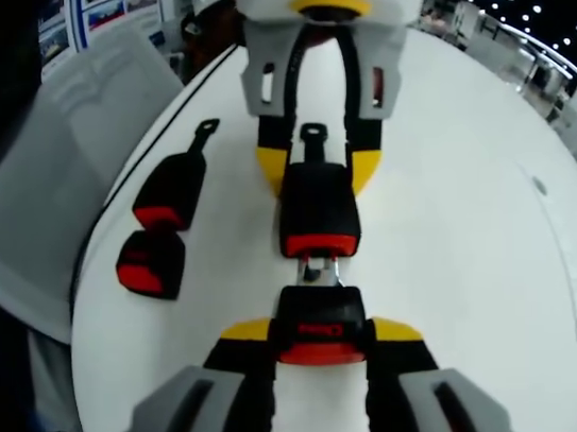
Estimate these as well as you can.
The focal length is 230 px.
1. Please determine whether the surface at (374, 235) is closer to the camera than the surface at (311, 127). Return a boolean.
True
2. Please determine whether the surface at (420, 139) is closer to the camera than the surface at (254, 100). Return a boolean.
False
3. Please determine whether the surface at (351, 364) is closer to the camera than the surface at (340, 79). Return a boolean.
True
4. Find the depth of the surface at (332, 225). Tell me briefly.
About 13 centimetres.
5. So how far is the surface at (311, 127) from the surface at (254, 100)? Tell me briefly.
Roughly 12 centimetres in a straight line.
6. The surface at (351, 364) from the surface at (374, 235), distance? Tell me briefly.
It's about 10 centimetres.
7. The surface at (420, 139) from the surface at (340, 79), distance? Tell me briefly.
roughly 18 centimetres
